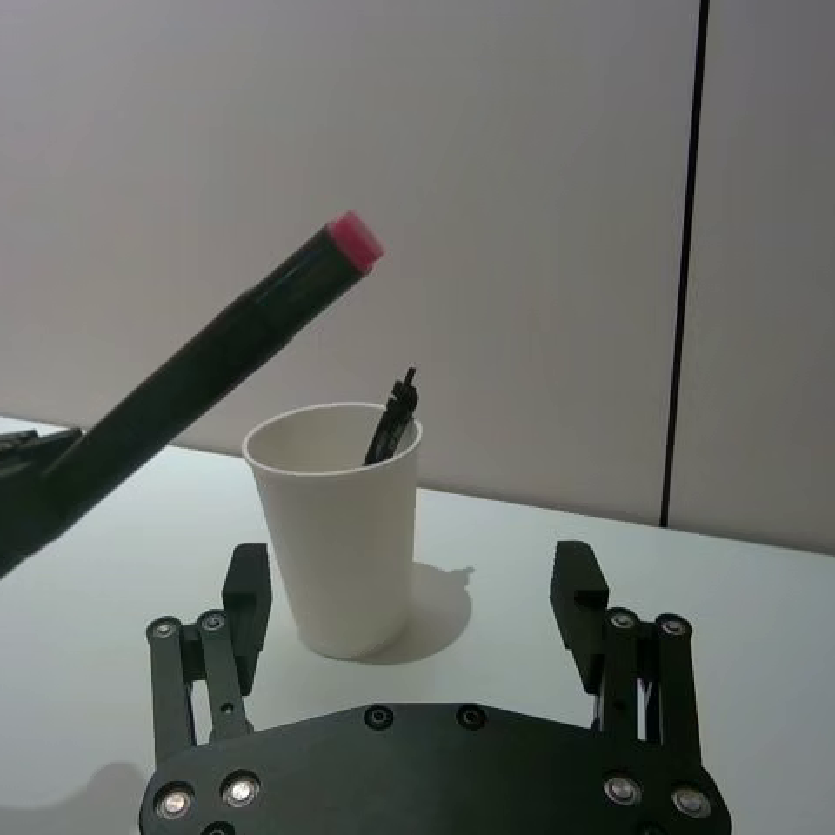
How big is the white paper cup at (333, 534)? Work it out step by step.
Real span ≈ 13.2 cm
Edges: (333, 404), (333, 656)
Apparent span = 656 - 404 = 252 px
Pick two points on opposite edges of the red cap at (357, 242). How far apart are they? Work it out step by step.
Real span ≈ 1.1 cm
Edges: (337, 218), (373, 261)
Apparent span = √((373 - 337)² + (261 - 218)²) = 56 px
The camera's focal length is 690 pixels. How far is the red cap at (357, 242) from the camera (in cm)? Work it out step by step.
Distance from the camera = focal length · real span / apparent span = 690 · 1.1 / 56 = 13.6 cm
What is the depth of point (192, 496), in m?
0.539
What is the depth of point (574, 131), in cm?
38.5
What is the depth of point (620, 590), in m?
0.386
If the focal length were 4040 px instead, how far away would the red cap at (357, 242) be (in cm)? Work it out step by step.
Distance from the camera = focal length · real span / apparent span = 4040 · 1.1 / 56 = 79.4 cm
